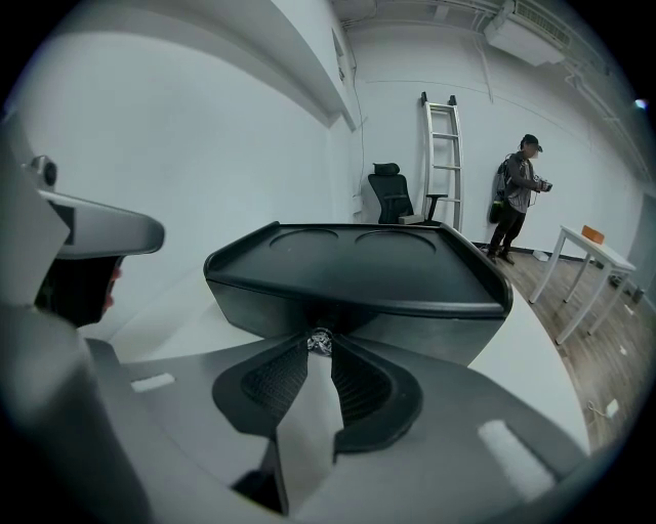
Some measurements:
<question>How far from the camera would you say the point at column 350, row 150 is? A rough figure will do.</question>
<answer>5 ft</answer>
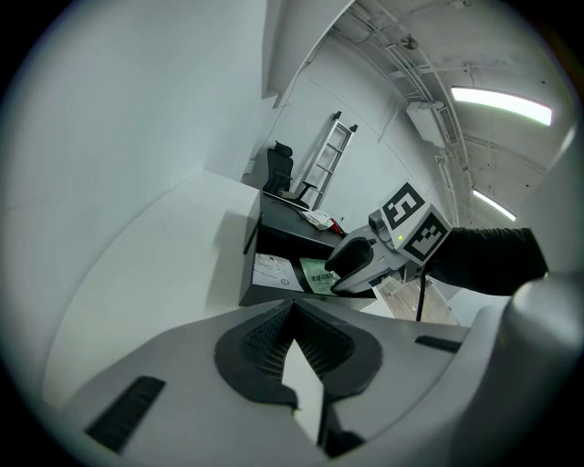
<question>How far from the camera would you say the point at column 337, row 128 is? A rough figure will do.</question>
<answer>6 ft</answer>
